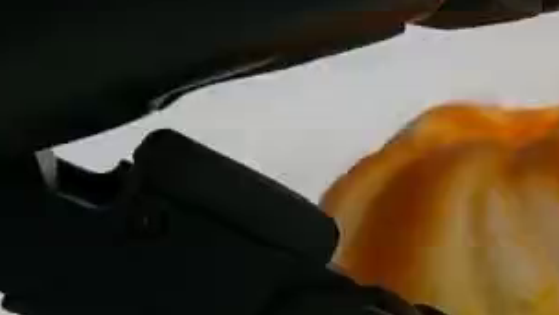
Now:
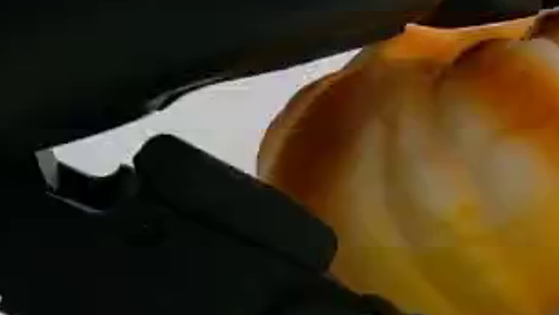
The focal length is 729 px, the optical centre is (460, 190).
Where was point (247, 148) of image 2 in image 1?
hidden
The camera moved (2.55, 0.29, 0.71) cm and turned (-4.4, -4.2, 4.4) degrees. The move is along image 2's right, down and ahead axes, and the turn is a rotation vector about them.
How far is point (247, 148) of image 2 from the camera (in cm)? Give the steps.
Match in image 1: hidden, so can't triangulate
Estimated depth ≈ 27.0 cm
